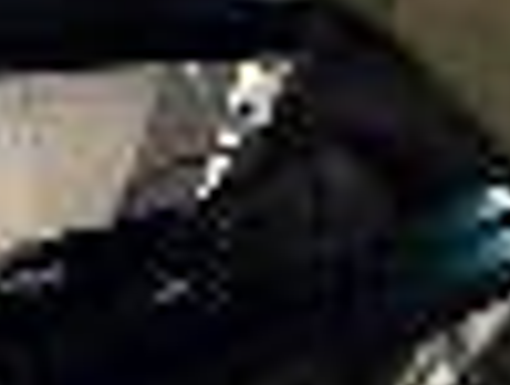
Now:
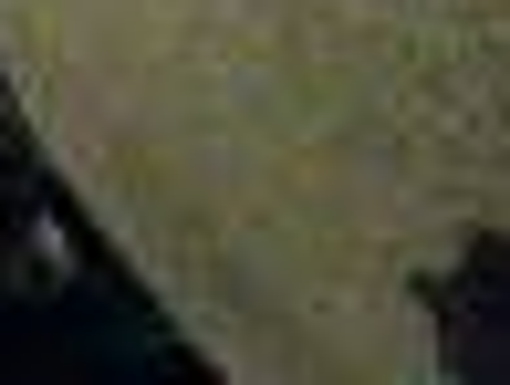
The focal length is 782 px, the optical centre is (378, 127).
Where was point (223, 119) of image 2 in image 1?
out of view
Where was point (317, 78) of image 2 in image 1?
out of view
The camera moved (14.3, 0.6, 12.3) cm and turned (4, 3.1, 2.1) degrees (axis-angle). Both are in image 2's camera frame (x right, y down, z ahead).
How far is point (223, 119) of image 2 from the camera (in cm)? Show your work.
Same point in image 1: out of view, so can't triangulate
Estimated depth ~ 17.8 cm
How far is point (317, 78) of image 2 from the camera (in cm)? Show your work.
Same point in image 1: out of view, so can't triangulate
Estimated depth ~ 15.6 cm
